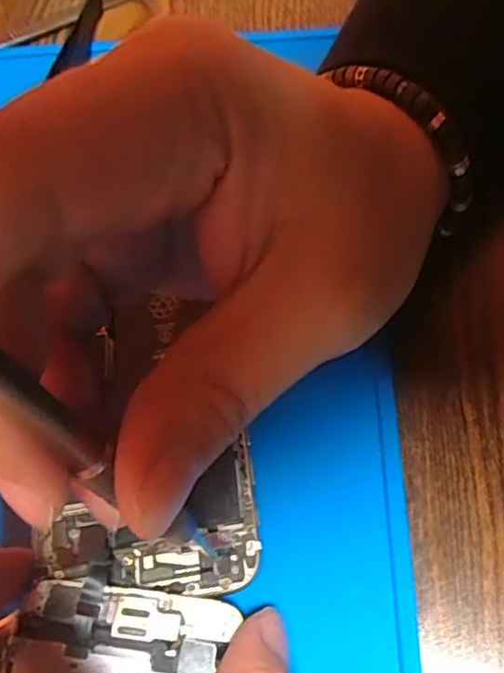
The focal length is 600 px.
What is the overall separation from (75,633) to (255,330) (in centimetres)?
10.2

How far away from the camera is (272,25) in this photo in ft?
0.954

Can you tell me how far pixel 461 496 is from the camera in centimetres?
18.0

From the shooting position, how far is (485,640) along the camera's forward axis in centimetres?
16.0

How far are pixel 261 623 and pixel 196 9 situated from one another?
281 millimetres

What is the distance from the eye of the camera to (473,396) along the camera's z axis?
19.4cm

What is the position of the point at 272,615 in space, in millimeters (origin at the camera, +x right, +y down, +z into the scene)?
(6, 76, 161)

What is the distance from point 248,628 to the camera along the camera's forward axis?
0.505 ft

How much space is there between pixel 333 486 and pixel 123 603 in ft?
0.223

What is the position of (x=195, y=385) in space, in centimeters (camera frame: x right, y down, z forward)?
(-1.0, 1.0, 12.2)

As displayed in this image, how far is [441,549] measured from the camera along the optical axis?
17.3 centimetres

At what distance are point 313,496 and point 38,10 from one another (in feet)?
0.901

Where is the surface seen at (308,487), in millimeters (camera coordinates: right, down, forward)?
(18, 47, 183)

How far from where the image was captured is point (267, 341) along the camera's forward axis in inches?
5.02

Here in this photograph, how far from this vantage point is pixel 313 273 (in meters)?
0.129

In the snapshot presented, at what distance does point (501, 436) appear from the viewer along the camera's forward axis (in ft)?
0.611
